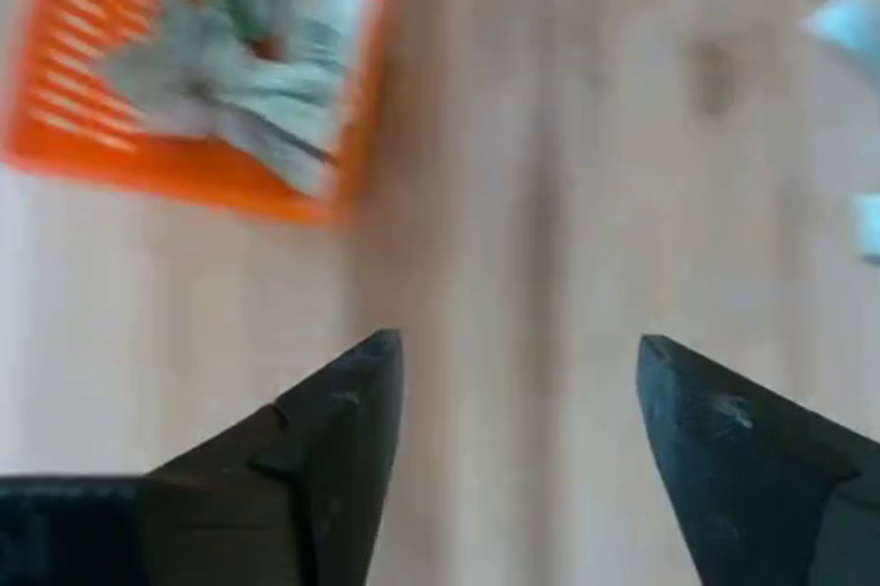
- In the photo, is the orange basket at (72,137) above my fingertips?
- Yes.
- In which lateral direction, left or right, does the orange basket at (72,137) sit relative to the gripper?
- Left, that's it.
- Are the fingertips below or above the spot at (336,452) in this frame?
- The fingertips appear above the spot at (336,452) in the frame.
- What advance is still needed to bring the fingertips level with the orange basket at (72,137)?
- Around 4.3 in to go.
